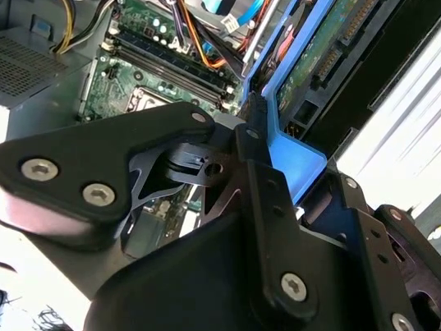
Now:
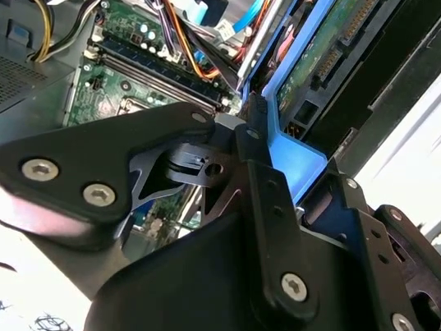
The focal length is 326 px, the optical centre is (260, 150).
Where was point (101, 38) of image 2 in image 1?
[117, 31]
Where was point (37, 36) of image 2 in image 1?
[58, 30]
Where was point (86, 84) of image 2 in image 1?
[102, 73]
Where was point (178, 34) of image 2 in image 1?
[189, 27]
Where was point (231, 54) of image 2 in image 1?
[235, 46]
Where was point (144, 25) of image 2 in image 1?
[156, 20]
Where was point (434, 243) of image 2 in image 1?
[430, 238]
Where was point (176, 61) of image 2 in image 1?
[185, 52]
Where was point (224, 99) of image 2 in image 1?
[229, 87]
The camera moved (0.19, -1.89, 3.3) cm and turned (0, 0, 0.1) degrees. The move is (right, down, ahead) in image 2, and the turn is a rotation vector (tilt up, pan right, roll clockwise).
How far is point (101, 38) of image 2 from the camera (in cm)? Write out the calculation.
In image 1: (117, 31)
Lens distortion: small
Corrected for the turn = (117, 31) rotated by (0, 0, -0.1) degrees = (117, 31)
Parallax in x = 117 - 101 = 16 px
Pixels from centre = 117 - 260 = -143 px
Depth = (focal length * move right - pixels from centre * move ahead) / parallax = (326 * 0.19 - (-143) * 3.3) / 16 = (61.94 - (-471.9)) / 16 = 533.84 / 16 = 33.4 cm
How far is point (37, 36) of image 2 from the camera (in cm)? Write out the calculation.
In image 1: (58, 30)
Lens distortion: small
Corrected for the turn = (58, 30) rotated by (0, 0, -0.1) degrees = (58, 30)
Parallax in x = 58 - 37 = 21 px
Pixels from centre = 58 - 260 = -202 px
Depth = (focal length * move right - pixels from centre * move ahead) / parallax = (326 * 0.19 - (-202) * 3.3) / 21 = (61.94 - (-666.6)) / 21 = 728.54 / 21 = 34.7 cm
